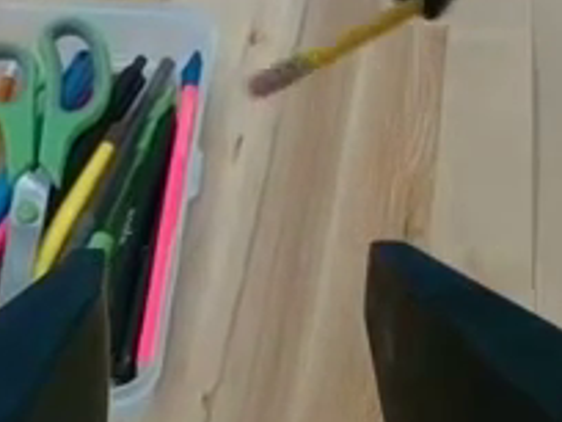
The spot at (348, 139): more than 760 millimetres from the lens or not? nope
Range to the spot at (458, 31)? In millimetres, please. 492
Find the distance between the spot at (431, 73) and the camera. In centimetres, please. 47.3
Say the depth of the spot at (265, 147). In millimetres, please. 440
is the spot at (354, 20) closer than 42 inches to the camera yep
